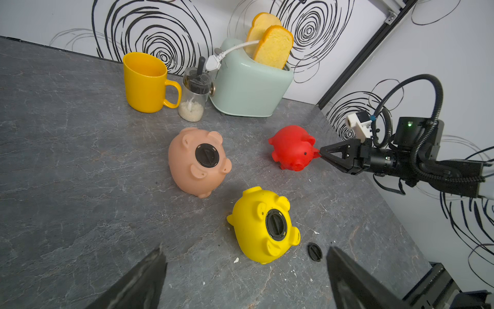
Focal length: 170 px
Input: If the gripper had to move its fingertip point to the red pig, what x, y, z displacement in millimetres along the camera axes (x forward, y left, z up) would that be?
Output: (339, -127, 60)
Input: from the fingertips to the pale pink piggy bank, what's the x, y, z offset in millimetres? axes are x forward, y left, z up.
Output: (192, 76, 37)
